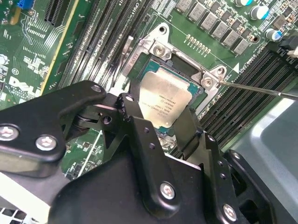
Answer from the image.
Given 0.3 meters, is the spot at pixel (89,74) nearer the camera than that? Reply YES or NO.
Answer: YES
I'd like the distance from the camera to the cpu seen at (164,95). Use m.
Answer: ~0.149 meters
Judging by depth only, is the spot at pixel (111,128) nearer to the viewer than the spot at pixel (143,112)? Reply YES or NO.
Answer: YES
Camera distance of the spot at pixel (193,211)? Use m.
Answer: ~0.067 meters
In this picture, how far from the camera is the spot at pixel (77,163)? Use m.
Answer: ~0.196 meters
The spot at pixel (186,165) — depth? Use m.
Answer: ~0.089 meters
